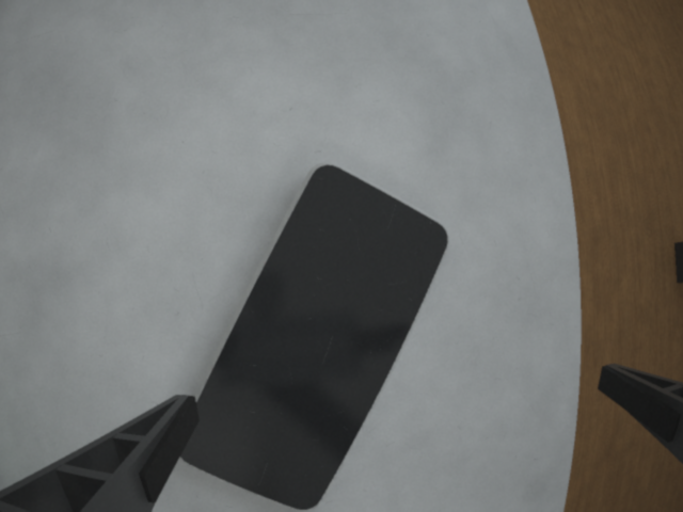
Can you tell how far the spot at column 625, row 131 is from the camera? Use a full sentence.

The spot at column 625, row 131 has a depth from the camera of 1180 millimetres.

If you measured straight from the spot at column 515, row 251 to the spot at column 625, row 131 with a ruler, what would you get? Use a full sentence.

From the spot at column 515, row 251 to the spot at column 625, row 131 it is 1462 millimetres.

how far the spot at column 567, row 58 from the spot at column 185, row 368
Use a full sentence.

The straight-line distance between the spot at column 567, row 58 and the spot at column 185, row 368 is 1531 millimetres.

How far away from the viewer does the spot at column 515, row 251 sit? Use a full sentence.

As far as I can tell, the spot at column 515, row 251 is 195 millimetres from the camera.

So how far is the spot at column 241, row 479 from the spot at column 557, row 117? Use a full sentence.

In the real scene, the spot at column 241, row 479 and the spot at column 557, row 117 are separated by 260 millimetres, point to point.

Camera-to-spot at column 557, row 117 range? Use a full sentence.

The distance from the camera to the spot at column 557, row 117 comes out to 210 millimetres.

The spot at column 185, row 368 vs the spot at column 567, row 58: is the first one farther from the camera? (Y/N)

N

